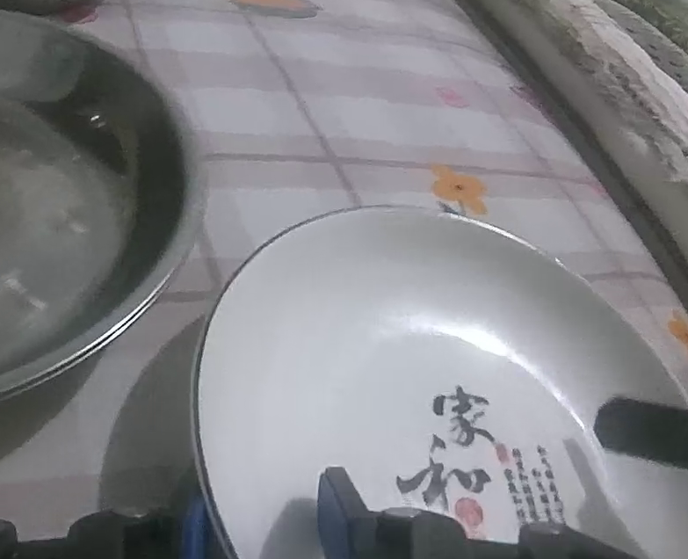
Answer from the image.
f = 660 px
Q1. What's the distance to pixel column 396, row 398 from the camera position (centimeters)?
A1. about 19.8 centimeters

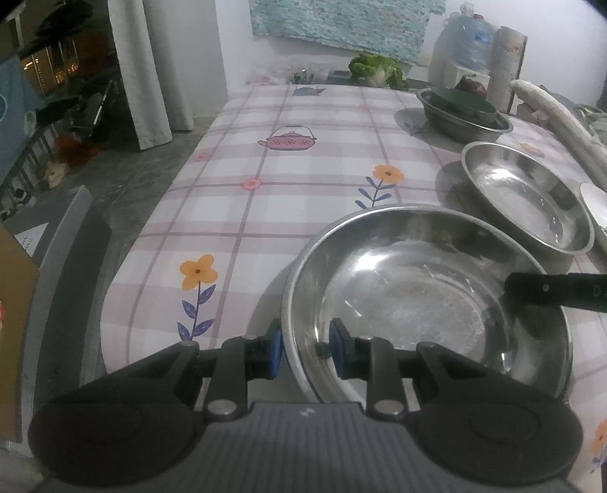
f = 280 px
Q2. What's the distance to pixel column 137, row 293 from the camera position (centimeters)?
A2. about 20.2 centimeters

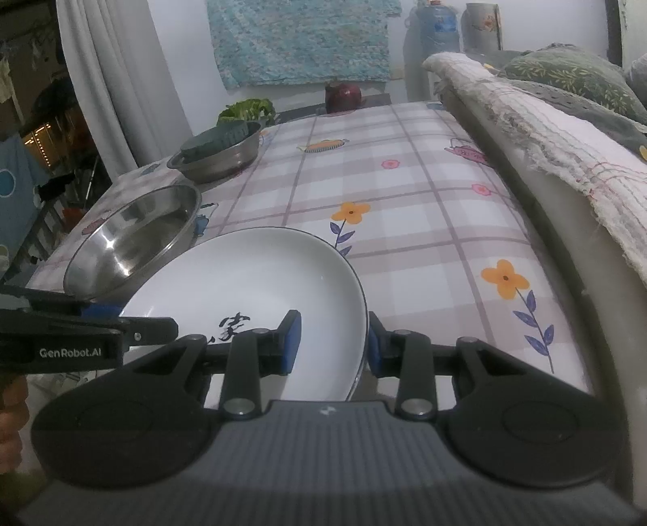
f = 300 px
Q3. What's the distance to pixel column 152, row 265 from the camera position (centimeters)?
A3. about 20.3 centimeters

